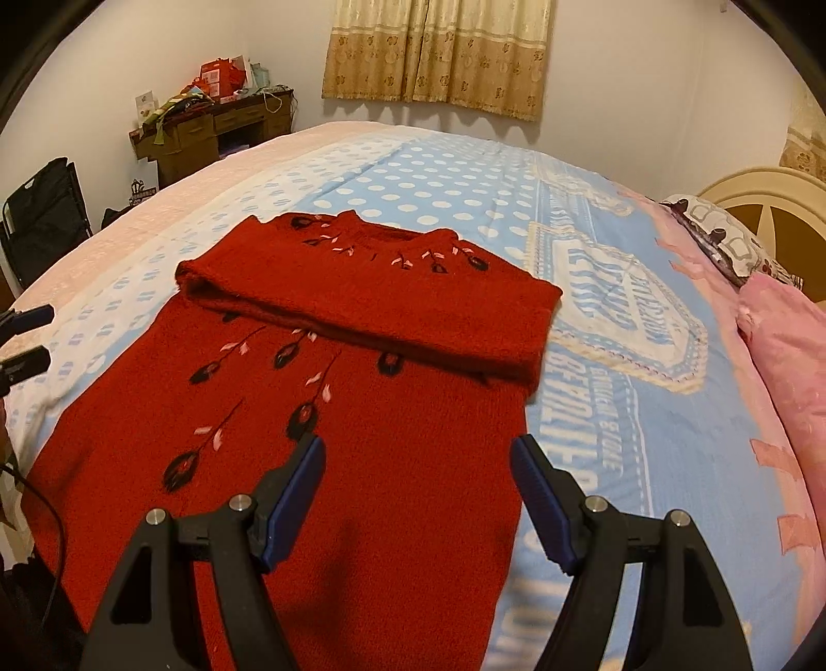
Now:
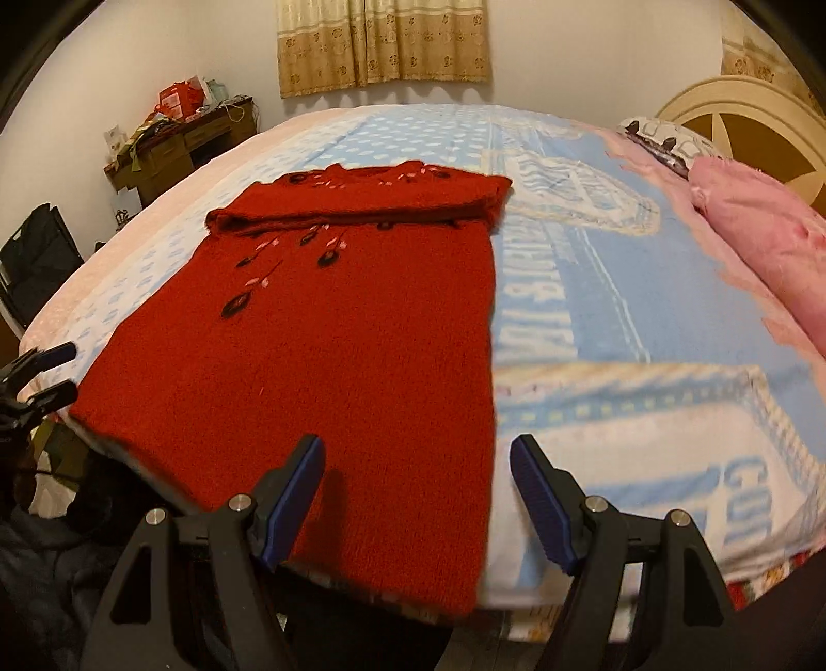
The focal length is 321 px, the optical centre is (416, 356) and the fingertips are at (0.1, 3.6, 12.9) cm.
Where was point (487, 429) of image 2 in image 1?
out of view
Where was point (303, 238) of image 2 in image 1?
[280, 354]
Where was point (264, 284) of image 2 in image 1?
[216, 444]
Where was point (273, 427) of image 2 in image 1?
out of view
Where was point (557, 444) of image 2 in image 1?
out of view
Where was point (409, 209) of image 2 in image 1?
[426, 346]
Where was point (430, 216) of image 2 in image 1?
[454, 361]
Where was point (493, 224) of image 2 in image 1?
[533, 386]
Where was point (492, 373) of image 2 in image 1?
out of view
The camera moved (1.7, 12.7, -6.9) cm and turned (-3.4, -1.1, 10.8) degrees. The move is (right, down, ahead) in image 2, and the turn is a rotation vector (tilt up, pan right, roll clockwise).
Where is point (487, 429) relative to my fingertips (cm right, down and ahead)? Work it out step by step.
In image 1: out of view, so can't triangulate
Depth by eye ≈ 14.3 cm
Right of the camera ≈ 3.3 cm
Down from the camera ≈ 3.4 cm
Offset = (right, down, depth) - fingertips = (3.3, 3.4, 14.3) - (0.1, 3.6, 12.9) = (3.2, -0.2, 1.4) cm
Between the fingers? maybe
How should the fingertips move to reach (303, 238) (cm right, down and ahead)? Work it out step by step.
In image 1: (280, 354)
Lens distortion: too large to triangulate
Depth by eye ≈ 30.3 cm
Right of the camera ≈ -11.8 cm
Down from the camera ≈ -12.2 cm
Offset = (right, down, depth) - fingertips = (-11.8, -12.2, 30.3) - (0.1, 3.6, 12.9) = (-11.9, -15.8, 17.4) cm
Between the fingers? no
